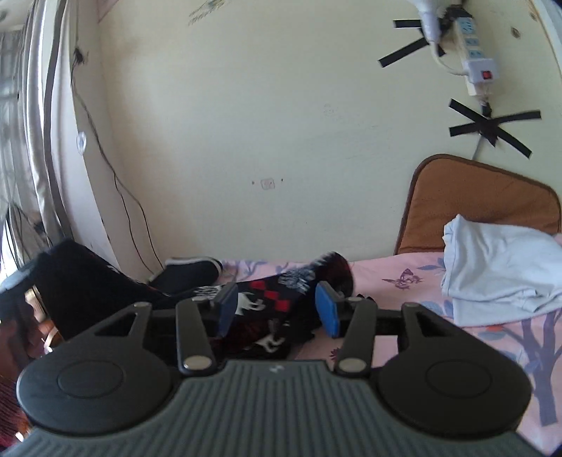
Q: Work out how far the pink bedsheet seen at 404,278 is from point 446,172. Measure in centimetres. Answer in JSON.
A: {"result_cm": 22.8}
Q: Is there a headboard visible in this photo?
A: Yes, a headboard is visible against the wall.
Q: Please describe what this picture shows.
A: The picture shows a black gripper in front of a bed with a pink patterned sheet, dark fabric and a folded white item on it, and a pale wall and a brown headboard behind.
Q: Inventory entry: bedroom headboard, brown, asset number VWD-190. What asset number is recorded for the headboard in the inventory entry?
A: The recorded asset number is VWD-190.
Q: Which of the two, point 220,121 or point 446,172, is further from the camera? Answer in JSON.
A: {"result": "point 220,121"}
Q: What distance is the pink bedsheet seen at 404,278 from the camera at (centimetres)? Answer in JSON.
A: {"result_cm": 39.4}
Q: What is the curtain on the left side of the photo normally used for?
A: Blocking light and providing privacy
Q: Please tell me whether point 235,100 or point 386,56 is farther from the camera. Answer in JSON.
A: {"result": "point 235,100"}
